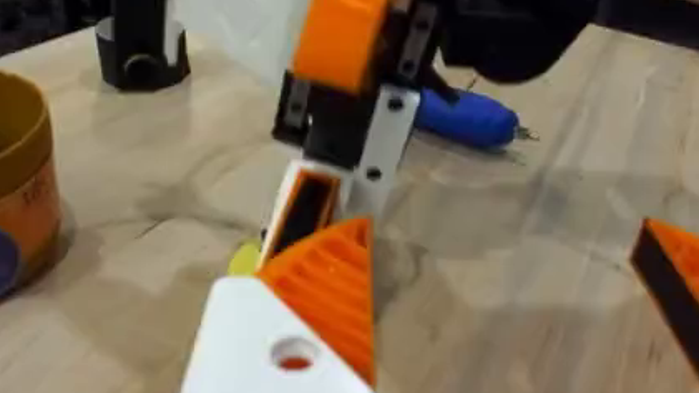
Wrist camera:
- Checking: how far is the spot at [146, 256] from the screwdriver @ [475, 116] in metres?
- Around 0.310 m, point to point.
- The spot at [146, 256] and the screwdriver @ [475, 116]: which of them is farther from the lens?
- The screwdriver @ [475, 116] lies farther out.
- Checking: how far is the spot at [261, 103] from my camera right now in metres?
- Approximately 0.610 m.
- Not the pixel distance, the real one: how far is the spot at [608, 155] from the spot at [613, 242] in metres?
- They're about 0.147 m apart.
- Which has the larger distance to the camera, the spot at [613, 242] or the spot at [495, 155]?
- I think the spot at [495, 155].
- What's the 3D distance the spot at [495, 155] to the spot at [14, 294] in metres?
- Just about 0.407 m.
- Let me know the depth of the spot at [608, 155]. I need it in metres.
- About 0.589 m from the camera.
